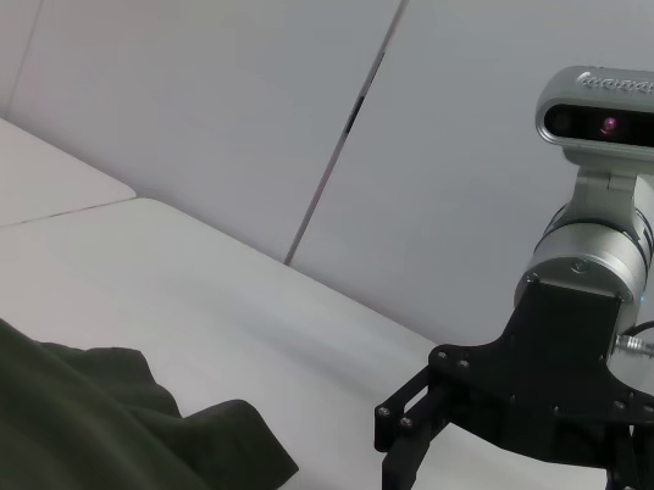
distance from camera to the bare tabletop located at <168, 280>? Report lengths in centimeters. About 65.0 centimeters.
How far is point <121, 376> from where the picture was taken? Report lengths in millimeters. About 464 millimeters.
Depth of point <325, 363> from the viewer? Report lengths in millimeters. I'd say 631 millimeters.
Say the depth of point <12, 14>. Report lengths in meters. It's about 0.859 meters away.
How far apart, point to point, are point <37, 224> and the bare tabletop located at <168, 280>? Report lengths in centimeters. Best guess: 12.3 centimeters.
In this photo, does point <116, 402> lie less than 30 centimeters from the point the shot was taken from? No.
